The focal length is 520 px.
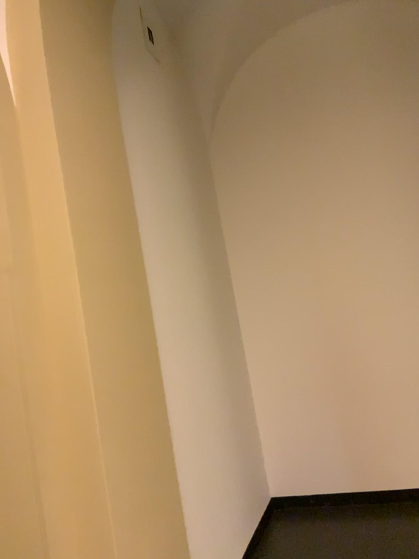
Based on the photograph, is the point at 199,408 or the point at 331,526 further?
the point at 331,526

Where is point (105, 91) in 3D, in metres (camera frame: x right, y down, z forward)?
(-0.44, -0.78, 2.14)

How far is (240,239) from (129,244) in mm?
2178

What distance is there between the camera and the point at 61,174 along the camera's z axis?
1688 mm

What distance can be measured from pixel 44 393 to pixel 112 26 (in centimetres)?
160

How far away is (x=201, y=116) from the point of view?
4065mm

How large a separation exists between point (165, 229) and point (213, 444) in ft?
4.19

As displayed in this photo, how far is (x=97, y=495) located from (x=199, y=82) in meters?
3.22

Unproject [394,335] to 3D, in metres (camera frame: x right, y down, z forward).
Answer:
(1.35, 0.41, 3.78)

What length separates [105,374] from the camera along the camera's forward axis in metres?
1.71

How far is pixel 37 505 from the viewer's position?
153 centimetres

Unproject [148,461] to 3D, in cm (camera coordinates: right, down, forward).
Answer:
(-22, 66, 189)

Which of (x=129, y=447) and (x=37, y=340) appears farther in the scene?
(x=129, y=447)

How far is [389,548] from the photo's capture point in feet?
10.3

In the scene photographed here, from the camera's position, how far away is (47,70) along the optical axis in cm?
174

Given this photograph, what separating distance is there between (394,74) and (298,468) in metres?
3.04

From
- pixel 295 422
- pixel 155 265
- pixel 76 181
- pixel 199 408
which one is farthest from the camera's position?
pixel 295 422

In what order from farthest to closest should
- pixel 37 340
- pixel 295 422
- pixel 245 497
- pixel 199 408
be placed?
pixel 295 422 → pixel 245 497 → pixel 199 408 → pixel 37 340

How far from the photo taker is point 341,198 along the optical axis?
3921mm

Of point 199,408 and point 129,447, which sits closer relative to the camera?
point 129,447

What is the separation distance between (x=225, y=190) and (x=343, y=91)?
1.18 m

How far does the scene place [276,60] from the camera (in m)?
4.09

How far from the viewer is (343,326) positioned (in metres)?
3.90
